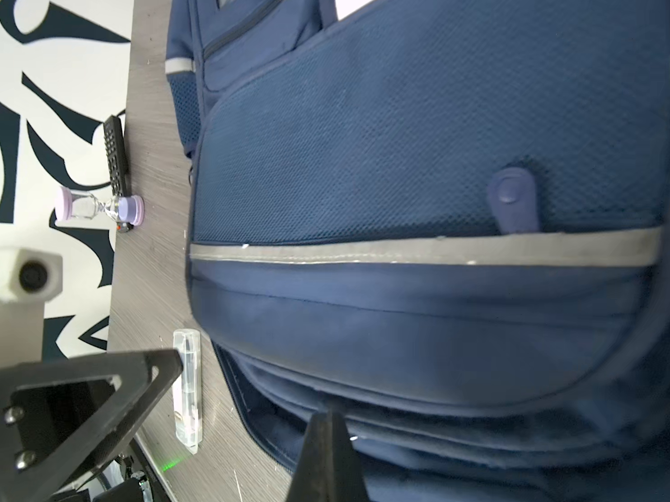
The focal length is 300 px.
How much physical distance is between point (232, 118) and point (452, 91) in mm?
139

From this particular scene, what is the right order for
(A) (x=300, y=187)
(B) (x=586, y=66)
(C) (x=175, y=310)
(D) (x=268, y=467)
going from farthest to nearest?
1. (C) (x=175, y=310)
2. (D) (x=268, y=467)
3. (A) (x=300, y=187)
4. (B) (x=586, y=66)

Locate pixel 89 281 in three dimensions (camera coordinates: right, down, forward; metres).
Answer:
(-0.490, 0.057, 0.595)

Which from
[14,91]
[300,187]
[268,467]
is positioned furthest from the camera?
[14,91]

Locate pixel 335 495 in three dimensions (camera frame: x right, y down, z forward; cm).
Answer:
(0.0, 4.8, 6.4)

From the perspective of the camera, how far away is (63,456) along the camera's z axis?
0.153 meters

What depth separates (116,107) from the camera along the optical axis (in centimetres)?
55.6

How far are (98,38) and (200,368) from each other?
0.549 meters

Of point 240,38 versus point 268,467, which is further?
point 268,467

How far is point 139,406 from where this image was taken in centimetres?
18.3

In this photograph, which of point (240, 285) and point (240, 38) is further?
point (240, 38)

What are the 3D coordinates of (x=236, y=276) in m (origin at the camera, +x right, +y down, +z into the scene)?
(-0.056, 0.014, 0.172)

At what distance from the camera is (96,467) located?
184 mm

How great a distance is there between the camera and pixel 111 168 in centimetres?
50.0

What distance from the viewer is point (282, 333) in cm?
14.8

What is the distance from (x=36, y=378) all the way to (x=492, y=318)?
221 mm

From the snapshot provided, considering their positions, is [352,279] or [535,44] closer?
[535,44]

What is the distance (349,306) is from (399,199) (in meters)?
0.048

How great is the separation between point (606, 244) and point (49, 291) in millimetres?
280

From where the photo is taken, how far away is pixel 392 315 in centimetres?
12.3

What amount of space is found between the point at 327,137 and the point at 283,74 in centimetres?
5.0

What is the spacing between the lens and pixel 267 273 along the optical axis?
6.24 inches

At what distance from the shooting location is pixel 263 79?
6.92 inches
